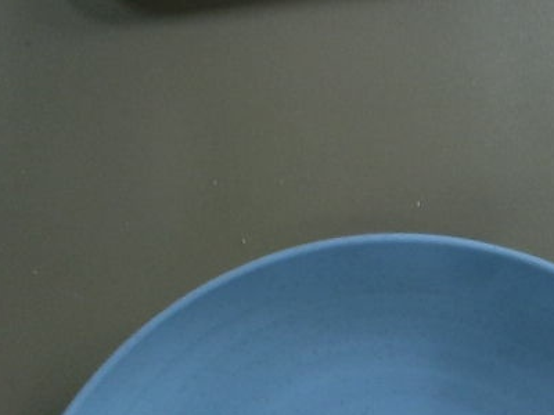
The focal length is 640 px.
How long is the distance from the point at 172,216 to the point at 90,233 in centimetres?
3.0

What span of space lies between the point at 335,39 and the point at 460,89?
0.049 m

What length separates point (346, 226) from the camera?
0.215 m

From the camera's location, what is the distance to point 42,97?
0.825 ft

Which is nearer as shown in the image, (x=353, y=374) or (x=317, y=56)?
(x=353, y=374)

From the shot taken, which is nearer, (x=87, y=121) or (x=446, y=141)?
(x=446, y=141)

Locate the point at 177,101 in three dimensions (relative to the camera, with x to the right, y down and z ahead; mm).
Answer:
(-36, -39, 239)

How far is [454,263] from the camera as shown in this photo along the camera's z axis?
182 millimetres

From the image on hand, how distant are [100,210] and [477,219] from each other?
0.432ft

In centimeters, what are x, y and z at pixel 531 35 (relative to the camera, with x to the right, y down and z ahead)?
(8.8, -6.0, 21.6)

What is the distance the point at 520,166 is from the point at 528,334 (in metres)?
0.057

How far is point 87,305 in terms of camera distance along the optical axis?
0.228m

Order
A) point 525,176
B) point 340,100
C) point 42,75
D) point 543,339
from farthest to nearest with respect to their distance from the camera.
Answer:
point 42,75 → point 340,100 → point 525,176 → point 543,339

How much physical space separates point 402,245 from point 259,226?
5.7 cm

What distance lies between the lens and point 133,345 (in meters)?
0.188

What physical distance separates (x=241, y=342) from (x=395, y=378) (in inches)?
1.91

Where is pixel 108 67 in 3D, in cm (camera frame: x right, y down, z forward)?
(-6.3, -5.3, 24.8)

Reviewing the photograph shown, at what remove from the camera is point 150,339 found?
0.621 ft

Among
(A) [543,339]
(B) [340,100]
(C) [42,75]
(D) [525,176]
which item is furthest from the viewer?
(C) [42,75]

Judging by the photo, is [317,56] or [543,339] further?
[317,56]

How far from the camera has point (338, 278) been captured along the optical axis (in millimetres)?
191

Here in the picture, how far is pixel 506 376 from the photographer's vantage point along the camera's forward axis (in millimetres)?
187

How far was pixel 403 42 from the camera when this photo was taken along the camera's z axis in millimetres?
225
